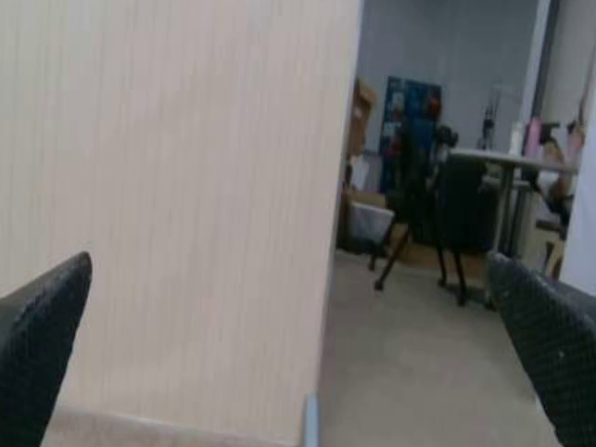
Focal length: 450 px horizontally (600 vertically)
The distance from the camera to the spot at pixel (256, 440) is 103 cm.
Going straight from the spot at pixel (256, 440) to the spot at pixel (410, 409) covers 52 cm.
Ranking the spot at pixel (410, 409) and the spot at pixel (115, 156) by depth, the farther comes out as the spot at pixel (410, 409).
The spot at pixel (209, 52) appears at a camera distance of 91 cm.
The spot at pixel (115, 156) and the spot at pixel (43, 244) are 23 cm apart.
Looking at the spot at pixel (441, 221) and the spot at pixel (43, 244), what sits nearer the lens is the spot at pixel (43, 244).
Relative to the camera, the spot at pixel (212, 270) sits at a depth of 98 cm.
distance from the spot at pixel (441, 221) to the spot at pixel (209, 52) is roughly 223 cm
